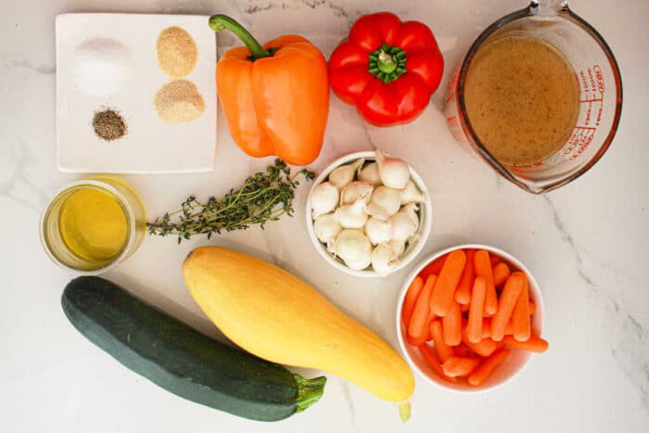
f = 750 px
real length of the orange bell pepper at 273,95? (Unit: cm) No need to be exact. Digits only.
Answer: 12
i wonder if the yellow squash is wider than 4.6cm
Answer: Yes
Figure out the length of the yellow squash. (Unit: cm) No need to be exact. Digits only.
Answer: 20
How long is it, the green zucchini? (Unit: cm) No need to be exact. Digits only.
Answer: 20
